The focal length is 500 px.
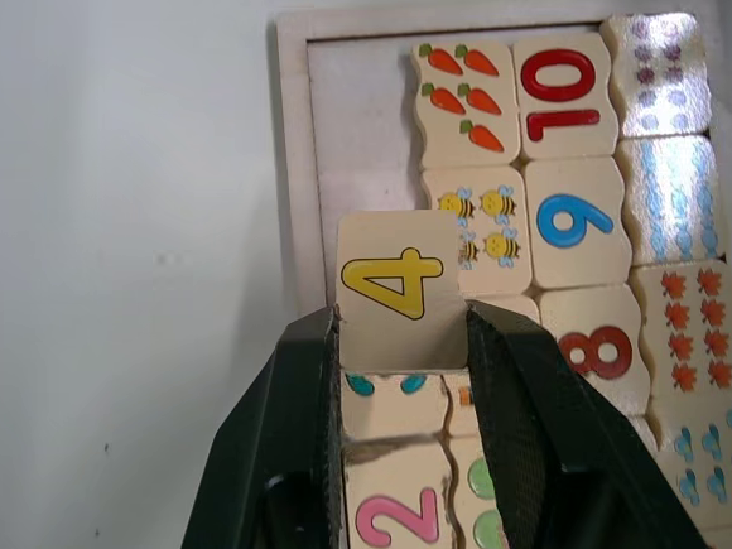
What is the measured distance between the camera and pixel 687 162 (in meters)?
0.139

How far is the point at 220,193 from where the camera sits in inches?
5.38

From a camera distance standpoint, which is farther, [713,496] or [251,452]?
[713,496]

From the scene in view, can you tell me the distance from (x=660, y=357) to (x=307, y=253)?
10.1 centimetres

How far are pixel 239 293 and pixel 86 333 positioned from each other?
43 mm

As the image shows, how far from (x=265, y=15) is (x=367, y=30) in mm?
30

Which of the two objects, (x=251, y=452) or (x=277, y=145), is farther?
(x=277, y=145)

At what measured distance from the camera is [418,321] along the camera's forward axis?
97 mm

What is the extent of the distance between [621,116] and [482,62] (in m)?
0.042

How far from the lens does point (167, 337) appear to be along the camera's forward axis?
134 mm

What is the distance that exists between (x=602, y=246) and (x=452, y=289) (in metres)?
0.062

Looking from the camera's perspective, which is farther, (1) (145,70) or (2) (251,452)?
(1) (145,70)

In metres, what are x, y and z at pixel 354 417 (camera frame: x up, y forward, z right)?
(-0.038, 0.131, -0.003)

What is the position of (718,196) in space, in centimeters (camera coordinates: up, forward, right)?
(2.2, 13.9, 10.0)

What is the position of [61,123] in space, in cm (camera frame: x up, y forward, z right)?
(4.3, 13.6, -8.6)

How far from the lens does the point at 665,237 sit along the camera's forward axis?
0.137m

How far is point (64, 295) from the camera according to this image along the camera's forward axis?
13.4 centimetres

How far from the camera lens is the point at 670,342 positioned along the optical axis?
136 millimetres

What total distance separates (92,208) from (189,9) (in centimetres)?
6.3

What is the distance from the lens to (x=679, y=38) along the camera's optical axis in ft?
0.463

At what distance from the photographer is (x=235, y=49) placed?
0.139 metres
